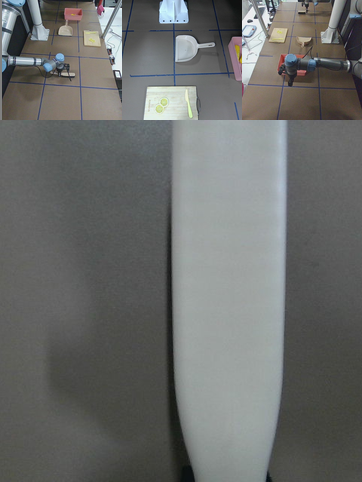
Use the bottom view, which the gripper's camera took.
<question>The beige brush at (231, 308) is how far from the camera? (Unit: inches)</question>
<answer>It's about 4.9 in away.</answer>
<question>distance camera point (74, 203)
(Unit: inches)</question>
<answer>Point (74, 203) sits about 6.7 in away.</answer>
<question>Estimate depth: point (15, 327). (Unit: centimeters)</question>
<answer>Close to 17.2 cm.</answer>
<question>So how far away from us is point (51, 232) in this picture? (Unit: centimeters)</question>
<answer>That's 17.0 cm.</answer>
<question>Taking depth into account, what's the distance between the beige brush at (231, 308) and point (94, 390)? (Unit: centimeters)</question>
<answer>Close to 8.9 cm.</answer>
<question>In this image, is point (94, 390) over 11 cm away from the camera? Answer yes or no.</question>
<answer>Yes.</answer>
